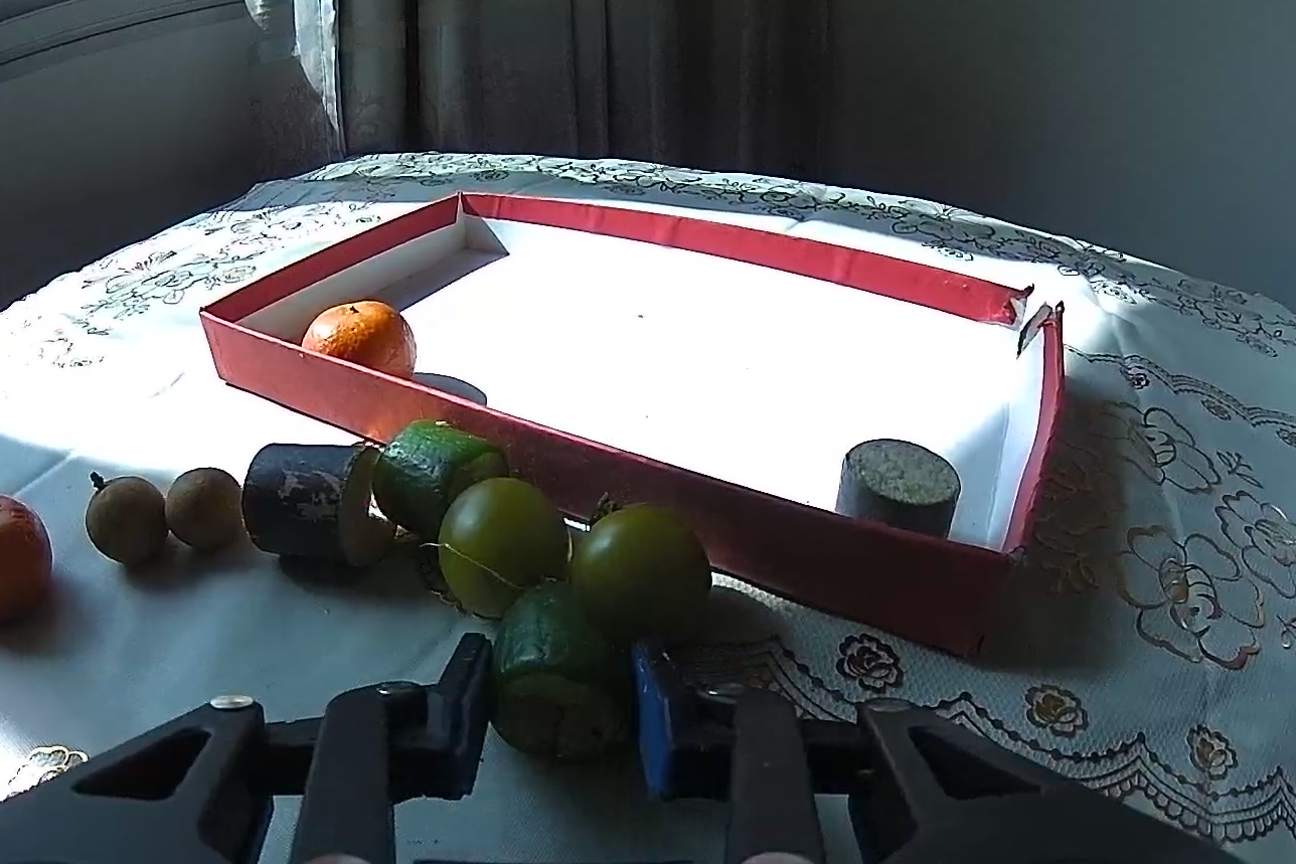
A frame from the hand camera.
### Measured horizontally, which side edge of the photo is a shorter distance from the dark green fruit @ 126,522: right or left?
left

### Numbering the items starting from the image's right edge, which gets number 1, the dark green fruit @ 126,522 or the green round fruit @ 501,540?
the green round fruit

